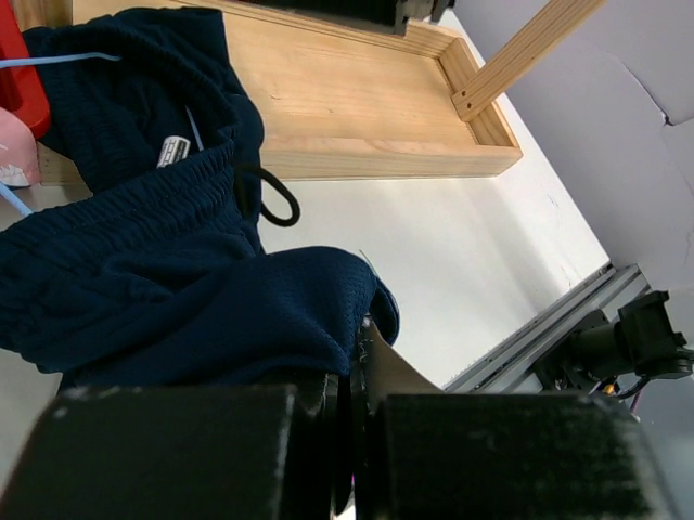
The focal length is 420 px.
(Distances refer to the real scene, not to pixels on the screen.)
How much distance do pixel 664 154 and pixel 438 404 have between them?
0.861m

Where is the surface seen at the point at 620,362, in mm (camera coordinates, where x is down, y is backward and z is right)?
(118, -493, 319)

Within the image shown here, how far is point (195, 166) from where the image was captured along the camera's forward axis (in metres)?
0.221

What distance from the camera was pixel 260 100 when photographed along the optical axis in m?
0.454

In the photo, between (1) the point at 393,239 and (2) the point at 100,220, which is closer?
(2) the point at 100,220

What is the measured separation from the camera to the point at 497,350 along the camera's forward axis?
1.616ft

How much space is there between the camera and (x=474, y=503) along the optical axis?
30mm

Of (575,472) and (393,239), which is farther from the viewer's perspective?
(393,239)

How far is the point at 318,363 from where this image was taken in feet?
0.300

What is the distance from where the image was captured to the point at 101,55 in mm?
284

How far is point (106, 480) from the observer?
0.102 ft

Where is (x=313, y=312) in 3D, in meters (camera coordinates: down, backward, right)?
(0.013, -0.107, -0.009)

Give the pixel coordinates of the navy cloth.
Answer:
(163, 282)

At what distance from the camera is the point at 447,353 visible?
1.477 ft

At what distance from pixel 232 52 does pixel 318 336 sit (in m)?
0.448

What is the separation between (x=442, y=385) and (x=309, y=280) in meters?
0.355

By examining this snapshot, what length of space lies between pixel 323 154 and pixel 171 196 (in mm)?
234

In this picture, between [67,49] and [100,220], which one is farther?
[67,49]
